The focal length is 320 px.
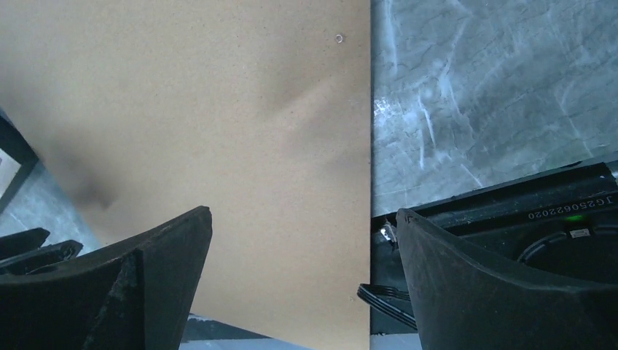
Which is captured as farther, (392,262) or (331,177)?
(392,262)

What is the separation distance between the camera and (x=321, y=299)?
0.271 m

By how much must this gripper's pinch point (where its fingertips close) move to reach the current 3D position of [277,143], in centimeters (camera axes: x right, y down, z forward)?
(-1.7, -3.7, 4.3)

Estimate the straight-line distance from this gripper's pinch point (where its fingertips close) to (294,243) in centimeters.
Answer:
9.7

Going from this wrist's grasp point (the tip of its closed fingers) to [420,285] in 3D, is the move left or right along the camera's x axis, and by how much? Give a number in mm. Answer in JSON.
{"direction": "right", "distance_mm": 44}

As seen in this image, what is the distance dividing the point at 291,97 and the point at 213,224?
5.51 inches

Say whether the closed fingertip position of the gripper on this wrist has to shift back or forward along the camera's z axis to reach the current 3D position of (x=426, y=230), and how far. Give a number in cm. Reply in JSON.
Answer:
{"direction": "back", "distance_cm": 3.8}

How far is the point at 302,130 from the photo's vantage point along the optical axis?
0.591 ft

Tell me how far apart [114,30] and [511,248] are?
254 millimetres

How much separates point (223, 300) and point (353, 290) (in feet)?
0.517

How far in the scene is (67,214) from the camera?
13.79 inches

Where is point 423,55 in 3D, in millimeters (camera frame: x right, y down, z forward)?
(48, -52, 138)

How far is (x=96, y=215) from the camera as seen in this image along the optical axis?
0.318 m

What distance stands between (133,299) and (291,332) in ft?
0.904

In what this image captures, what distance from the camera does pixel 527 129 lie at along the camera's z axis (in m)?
0.143

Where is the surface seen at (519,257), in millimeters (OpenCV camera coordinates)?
(107, 44, 164)

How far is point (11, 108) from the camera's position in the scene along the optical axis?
257 millimetres

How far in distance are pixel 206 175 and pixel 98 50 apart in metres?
0.101

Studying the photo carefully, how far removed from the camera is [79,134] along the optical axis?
0.248 metres

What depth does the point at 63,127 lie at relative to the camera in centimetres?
24.9

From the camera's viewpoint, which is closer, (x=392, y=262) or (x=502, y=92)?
(x=502, y=92)

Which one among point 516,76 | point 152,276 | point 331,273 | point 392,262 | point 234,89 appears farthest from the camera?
point 331,273

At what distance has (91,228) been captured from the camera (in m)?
0.338

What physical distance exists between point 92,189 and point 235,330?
22.8 centimetres

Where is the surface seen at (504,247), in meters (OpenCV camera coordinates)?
(0.105, 0.041, 0.173)

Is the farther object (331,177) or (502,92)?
(331,177)

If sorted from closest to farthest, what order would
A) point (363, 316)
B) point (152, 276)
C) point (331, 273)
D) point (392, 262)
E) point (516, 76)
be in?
point (152, 276), point (516, 76), point (392, 262), point (331, 273), point (363, 316)
